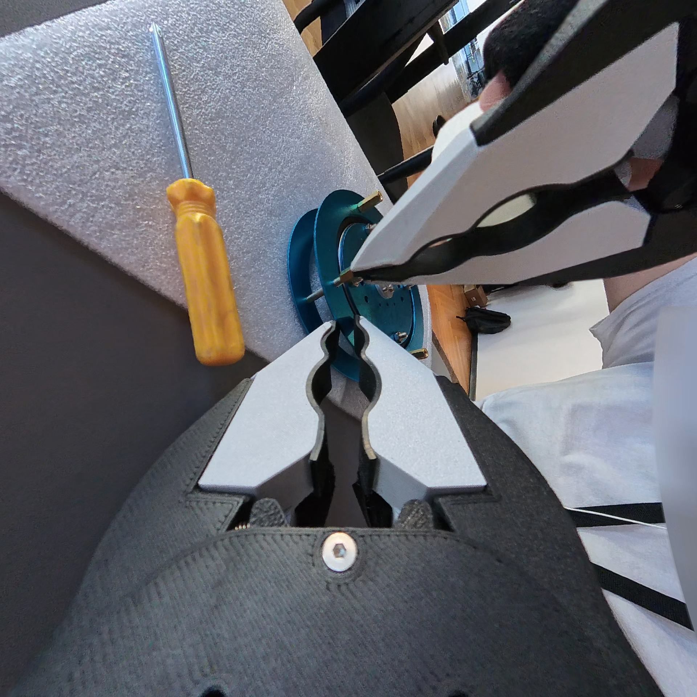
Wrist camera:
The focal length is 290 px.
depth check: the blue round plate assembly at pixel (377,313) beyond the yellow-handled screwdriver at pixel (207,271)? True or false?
True.

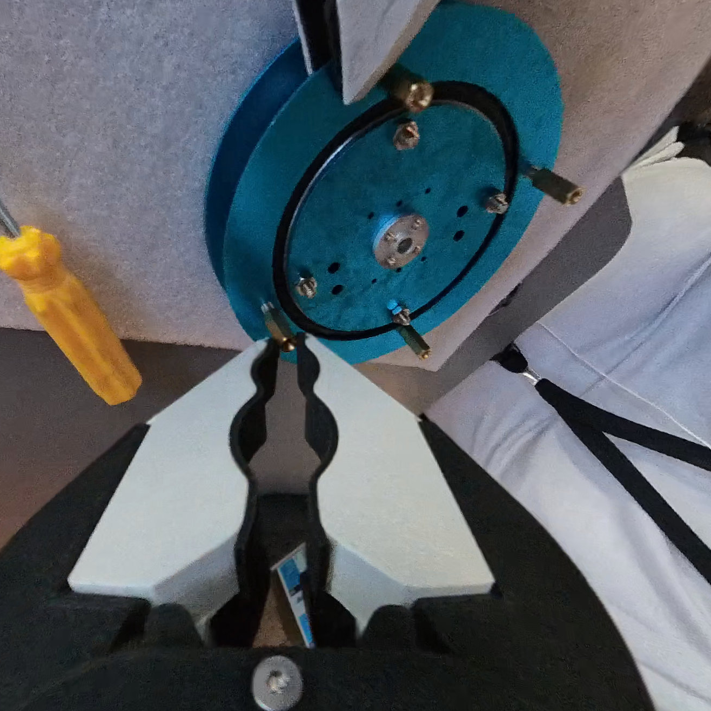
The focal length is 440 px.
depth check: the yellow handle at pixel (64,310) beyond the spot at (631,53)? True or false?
False.

